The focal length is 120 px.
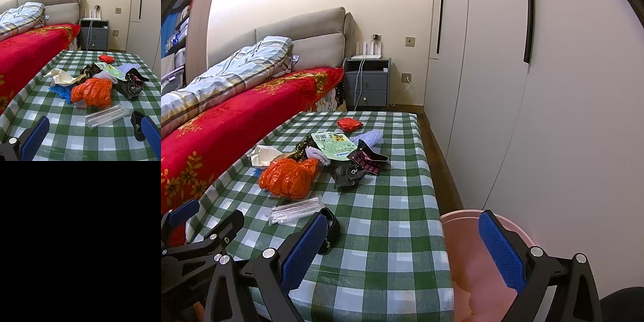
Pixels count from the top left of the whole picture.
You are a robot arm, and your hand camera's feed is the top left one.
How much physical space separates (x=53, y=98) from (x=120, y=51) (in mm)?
1563

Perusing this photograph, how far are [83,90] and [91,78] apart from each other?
0.145 meters

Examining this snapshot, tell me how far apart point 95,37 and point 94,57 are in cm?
76.5

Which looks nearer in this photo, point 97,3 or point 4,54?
point 4,54

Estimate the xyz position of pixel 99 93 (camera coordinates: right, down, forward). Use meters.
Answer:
(0.042, 0.028, 0.250)

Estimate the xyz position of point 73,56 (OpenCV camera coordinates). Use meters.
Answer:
(-0.041, -0.135, 0.631)

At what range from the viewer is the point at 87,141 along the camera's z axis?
20.0 centimetres

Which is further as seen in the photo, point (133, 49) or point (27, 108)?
point (133, 49)

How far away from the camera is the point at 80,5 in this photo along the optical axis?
1.264m

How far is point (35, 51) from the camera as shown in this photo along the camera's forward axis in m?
0.420

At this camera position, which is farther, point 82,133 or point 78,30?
point 78,30

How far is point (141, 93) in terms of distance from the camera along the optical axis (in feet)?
1.060

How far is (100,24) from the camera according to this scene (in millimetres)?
1271

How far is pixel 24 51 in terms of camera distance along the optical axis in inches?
14.22

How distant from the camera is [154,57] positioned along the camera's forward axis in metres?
0.763

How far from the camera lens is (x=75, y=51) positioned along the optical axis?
701 millimetres

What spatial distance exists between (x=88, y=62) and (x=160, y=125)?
16.22 inches
